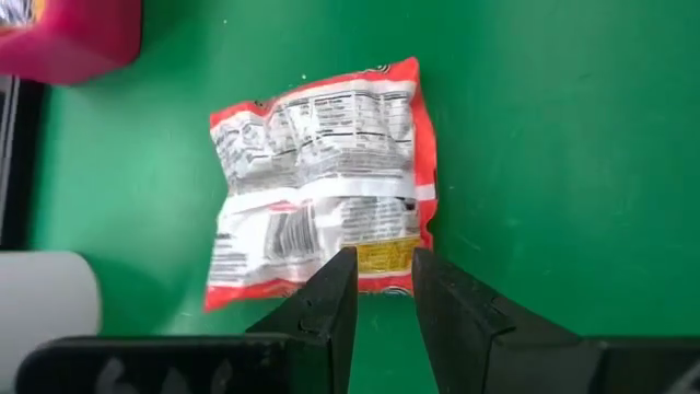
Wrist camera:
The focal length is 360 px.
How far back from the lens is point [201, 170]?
0.247 m
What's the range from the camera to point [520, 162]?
0.168 m
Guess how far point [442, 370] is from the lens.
0.081 m
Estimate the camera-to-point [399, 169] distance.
0.163 m
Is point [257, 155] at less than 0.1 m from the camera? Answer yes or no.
no
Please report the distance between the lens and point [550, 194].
0.162 m
